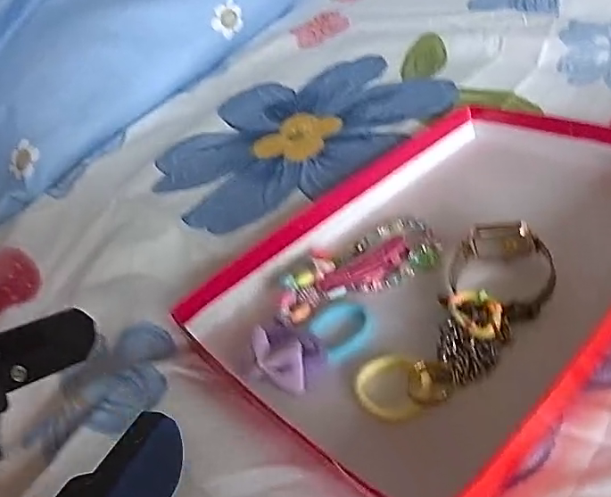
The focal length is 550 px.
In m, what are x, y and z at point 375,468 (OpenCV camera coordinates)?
(0.028, 0.094, 0.219)

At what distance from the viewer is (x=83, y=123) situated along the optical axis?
2.009 feet

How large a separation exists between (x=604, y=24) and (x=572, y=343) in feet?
1.220

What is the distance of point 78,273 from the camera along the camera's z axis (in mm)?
444

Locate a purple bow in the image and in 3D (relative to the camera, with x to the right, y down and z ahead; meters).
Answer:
[286, 351], at (-0.010, 0.051, 0.271)

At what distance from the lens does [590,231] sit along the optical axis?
11.47 inches

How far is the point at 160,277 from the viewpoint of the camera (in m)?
0.389

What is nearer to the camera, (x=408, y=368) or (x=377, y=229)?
(x=408, y=368)

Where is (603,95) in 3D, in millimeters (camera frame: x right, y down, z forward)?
(254, -136, 414)

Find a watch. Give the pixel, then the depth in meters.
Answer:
(504, 254), 0.295 meters

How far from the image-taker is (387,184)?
15.70 inches

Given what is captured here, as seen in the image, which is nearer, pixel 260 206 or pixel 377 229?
pixel 377 229

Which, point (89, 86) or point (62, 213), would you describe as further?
point (89, 86)

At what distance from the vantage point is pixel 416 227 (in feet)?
1.157

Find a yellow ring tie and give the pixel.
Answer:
(384,386)

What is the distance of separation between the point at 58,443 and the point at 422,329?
8.59 inches

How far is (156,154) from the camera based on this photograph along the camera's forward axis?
56.8 centimetres

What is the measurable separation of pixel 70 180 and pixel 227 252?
30.2 cm

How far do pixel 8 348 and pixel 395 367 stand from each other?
0.177 m

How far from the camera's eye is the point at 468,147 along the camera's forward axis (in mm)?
416
